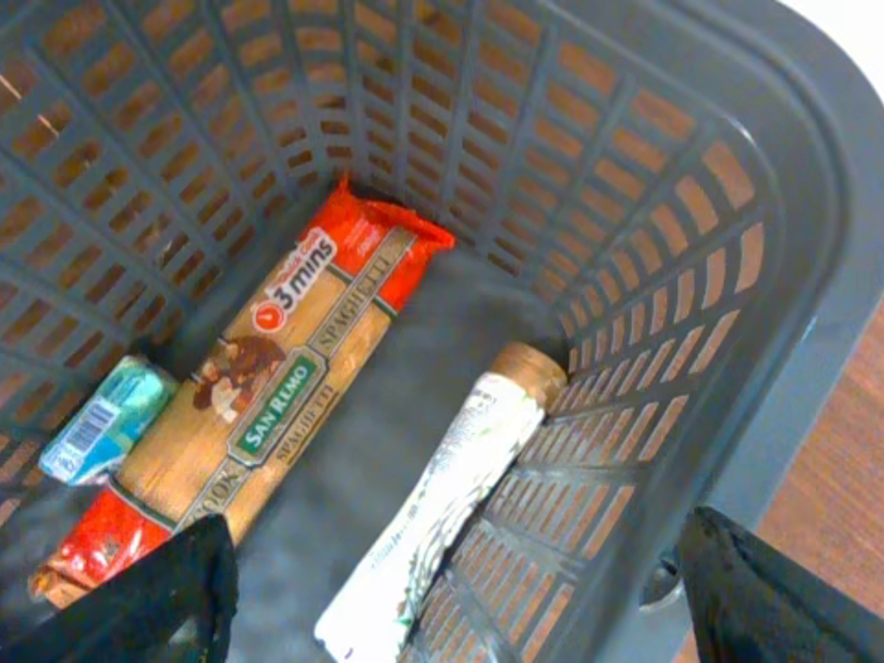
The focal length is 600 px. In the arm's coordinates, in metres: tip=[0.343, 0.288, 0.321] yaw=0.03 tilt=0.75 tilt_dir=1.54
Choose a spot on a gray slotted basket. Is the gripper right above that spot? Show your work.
Gray slotted basket: at (643, 146)
Where the gripper would land: (437, 520)
Error right in the image: about 0.079 m
Error up in the image: about 0.147 m
Image right, in the arm's axes = (cos(yaw), sin(yaw)) = (cos(0.03), sin(0.03)) = (1.000, 0.030)
Image up, in the arm's axes = (-sin(yaw), cos(yaw)) = (-0.030, 1.000)
Move = error right * image right + error up * image up = 0.079 * (1.000, 0.030) + 0.147 * (-0.030, 1.000) = (0.075, 0.149) m
New position = tip + move = (0.343, 0.288) + (0.075, 0.149) = (0.418, 0.437) m
Length of the move = sqrt(0.075^2 + 0.149^2) = 0.167 m
Lined up (within 0.02 m)? 0.167 >= 0.02, so no
